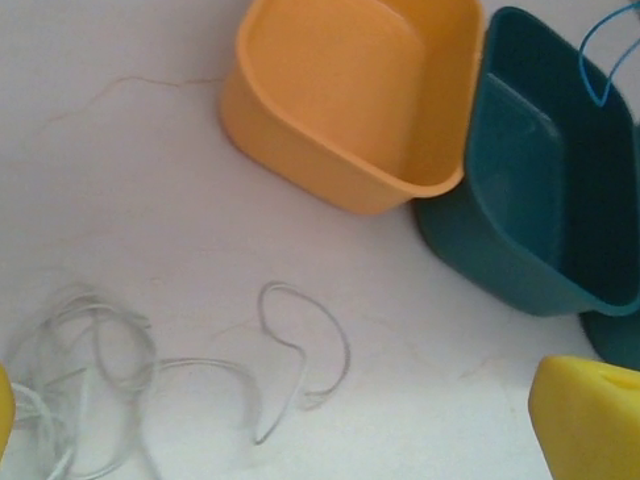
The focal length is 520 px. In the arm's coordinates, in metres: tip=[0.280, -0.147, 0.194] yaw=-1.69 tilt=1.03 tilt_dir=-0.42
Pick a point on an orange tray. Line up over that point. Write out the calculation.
Orange tray: at (346, 49)
Going straight down, the gripper lands at: (101, 442)
Gap right in the picture ≈ 0.150 m
Gap up in the picture ≈ 0.289 m
Picture right, in the arm's axes = (cos(yaw), sin(yaw)) = (cos(-1.69), sin(-1.69)) = (-0.119, -0.993)
Picture up, in the arm's axes = (-sin(yaw), cos(yaw)) = (0.993, -0.119)
Move = gap right × picture right + gap up × picture up = 0.150 × (-0.119, -0.993) + 0.289 × (0.993, -0.119) = (0.269, -0.183) m
New position = tip + move = (0.280, -0.147) + (0.269, -0.183) = (0.549, -0.330) m
Distance to move = √(0.269² + (-0.183)²) = 0.325 m
Already lined up (within 0.02 m)? 0.325 ≥ 0.02, so no
